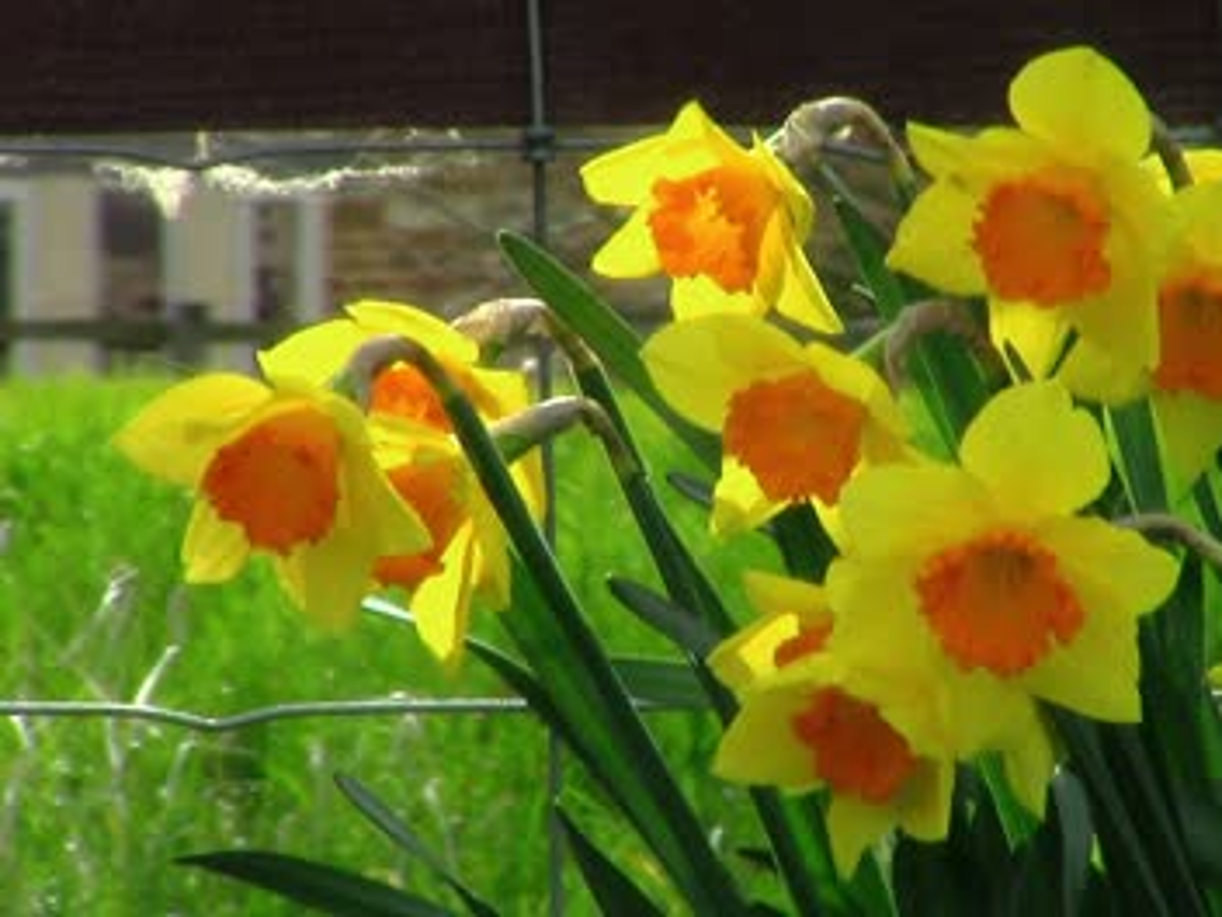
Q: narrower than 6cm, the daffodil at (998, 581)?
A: nope
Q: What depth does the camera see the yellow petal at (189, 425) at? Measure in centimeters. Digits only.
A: 143
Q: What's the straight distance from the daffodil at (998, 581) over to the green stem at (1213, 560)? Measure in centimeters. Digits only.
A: 8
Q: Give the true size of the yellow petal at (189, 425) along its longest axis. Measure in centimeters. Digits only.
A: 4
